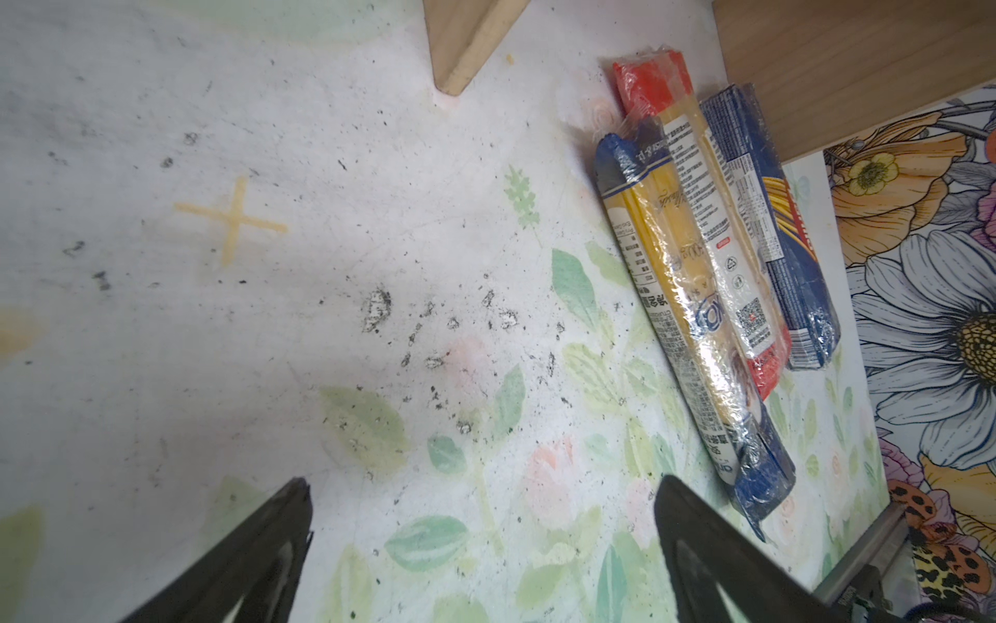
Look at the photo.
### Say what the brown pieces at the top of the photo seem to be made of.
They seem to be made of wood or a wood-look board.

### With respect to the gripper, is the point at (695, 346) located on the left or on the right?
From what I can see, right.

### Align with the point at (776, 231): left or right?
For the point at (776, 231), it's right.

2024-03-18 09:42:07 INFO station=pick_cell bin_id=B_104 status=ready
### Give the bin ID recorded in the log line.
B_104

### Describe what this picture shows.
Two dark gripper fingers reach over a worn, leaf-patterned white tabletop where long plastic packets, which look like pasta, lie near wooden pieces and a floral-patterned surface.

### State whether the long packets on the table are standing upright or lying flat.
The packets are lying flat on the table.

